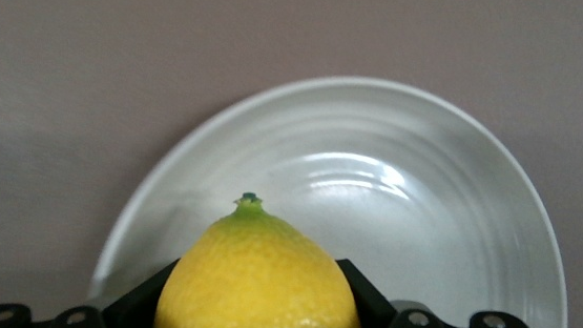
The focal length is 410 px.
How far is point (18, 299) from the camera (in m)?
0.152
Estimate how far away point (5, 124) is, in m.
0.154
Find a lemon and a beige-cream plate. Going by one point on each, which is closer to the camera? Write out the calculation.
Lemon: pixel (254, 291), depth ≈ 10.1 cm
Beige-cream plate: pixel (423, 186), depth ≈ 18.3 cm
Comparison: 10.1 < 18.3
Closer to the camera: lemon
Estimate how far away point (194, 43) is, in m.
0.172
